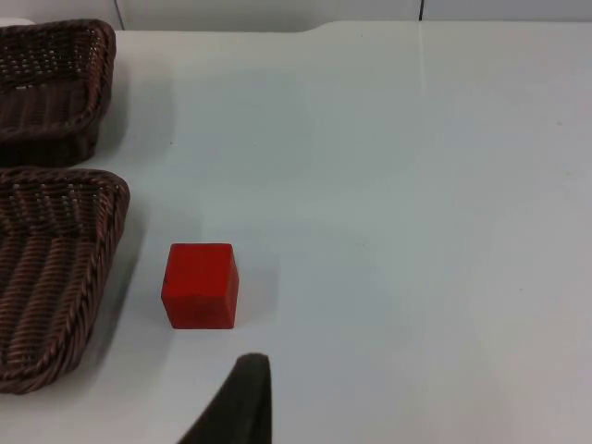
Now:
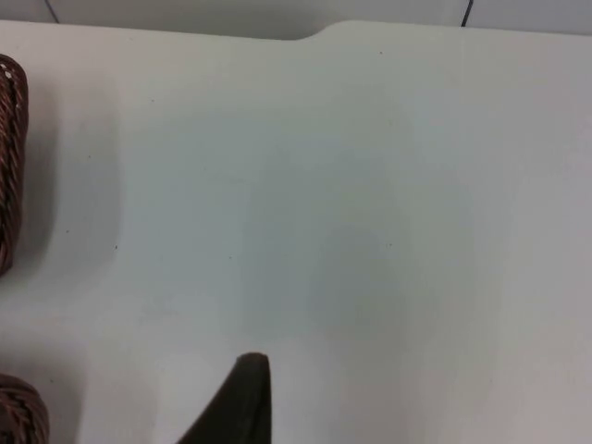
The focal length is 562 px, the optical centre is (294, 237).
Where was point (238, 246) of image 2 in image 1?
[261, 139]
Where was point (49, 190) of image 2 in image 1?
[123, 115]
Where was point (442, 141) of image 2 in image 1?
[409, 78]
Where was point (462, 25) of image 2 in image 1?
[420, 19]
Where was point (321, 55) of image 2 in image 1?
[319, 39]
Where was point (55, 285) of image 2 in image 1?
[126, 164]
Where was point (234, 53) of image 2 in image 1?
[256, 40]
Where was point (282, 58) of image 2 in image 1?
[291, 42]
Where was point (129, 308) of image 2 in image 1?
[180, 175]
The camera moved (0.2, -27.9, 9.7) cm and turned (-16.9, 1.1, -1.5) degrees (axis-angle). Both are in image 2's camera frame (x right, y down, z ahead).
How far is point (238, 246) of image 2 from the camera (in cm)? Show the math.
Same point in image 1: (261, 139)
Lens distortion: small
Without the rotation = (261, 139) rotated by (16.9, -1.1, 1.5) degrees = (251, -48)
Parallax in y = -48 - 246 = -294 px
Pixels from centre = -48 - 237 = -285 px
Depth = (focal length * move down - pixels from centre * move ahead) / parallax = (562 * (-27.9) - (-285) * 9.7) / (-294) = (-15679.8 - (-2764.5)) / (-294) = -12915.3 / (-294) = 43.9 cm
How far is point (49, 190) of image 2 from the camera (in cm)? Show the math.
Same point in image 1: (123, 115)
Lens distortion: small
Without the rotation = (123, 115) rotated by (16.9, -1.1, 1.5) degrees = (96, -83)
Parallax in y = -83 - 190 = -273 px
Pixels from centre = -83 - 237 = -320 px
Depth = (focal length * move down - pixels from centre * move ahead) / parallax = (562 * (-27.9) - (-320) * 9.7) / (-273) = (-15679.8 - (-3104)) / (-273) = -12575.8 / (-273) = 46.1 cm
